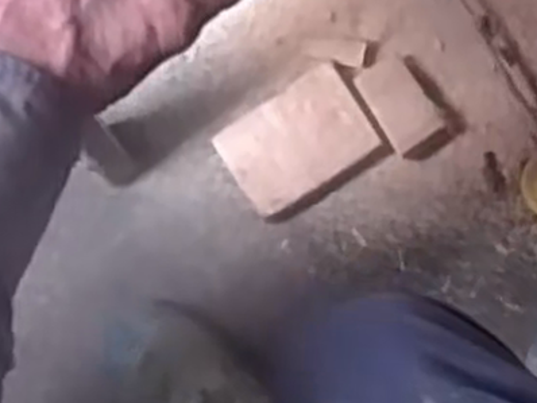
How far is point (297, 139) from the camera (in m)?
0.848
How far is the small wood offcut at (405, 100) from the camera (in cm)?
84.9
